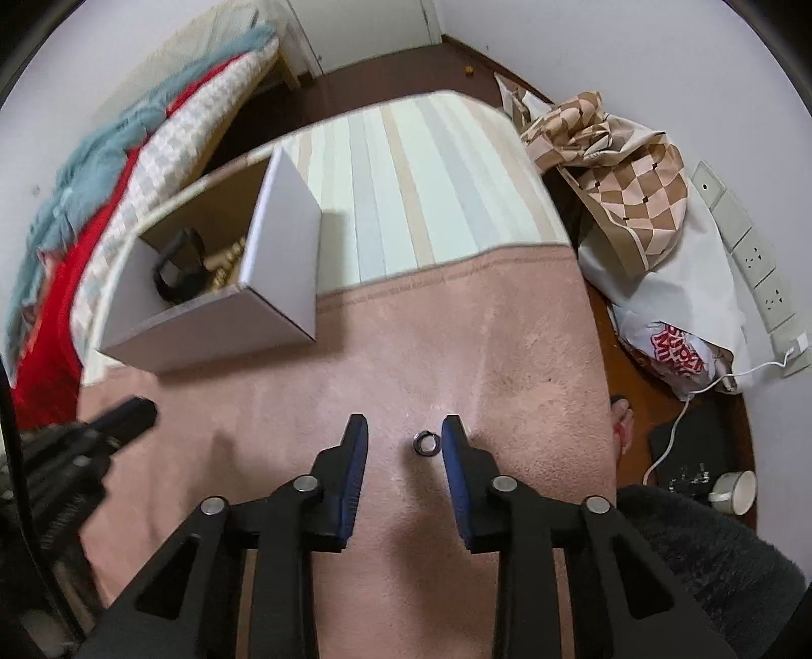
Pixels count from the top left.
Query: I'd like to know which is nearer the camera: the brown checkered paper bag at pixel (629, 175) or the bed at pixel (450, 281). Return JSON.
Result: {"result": "bed"}
